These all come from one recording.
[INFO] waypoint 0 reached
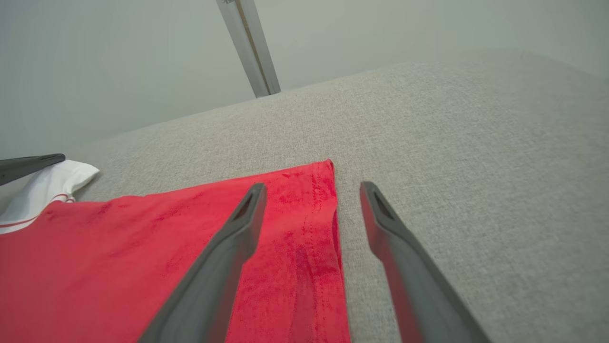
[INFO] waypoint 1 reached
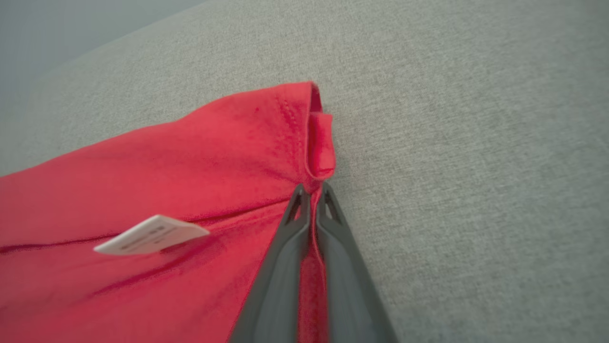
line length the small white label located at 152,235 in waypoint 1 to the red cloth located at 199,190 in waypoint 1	1.4 inches
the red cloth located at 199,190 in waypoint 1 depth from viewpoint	5.0 inches
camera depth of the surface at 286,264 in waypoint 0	5.6 inches
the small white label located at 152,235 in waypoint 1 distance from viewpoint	3.8 inches
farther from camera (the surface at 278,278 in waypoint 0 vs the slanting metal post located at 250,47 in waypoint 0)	the slanting metal post located at 250,47 in waypoint 0
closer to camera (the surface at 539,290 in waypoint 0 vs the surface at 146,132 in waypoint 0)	the surface at 539,290 in waypoint 0
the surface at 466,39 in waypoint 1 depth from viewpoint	5.6 inches
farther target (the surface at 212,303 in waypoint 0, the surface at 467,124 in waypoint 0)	the surface at 467,124 in waypoint 0
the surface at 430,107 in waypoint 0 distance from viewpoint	9.4 inches
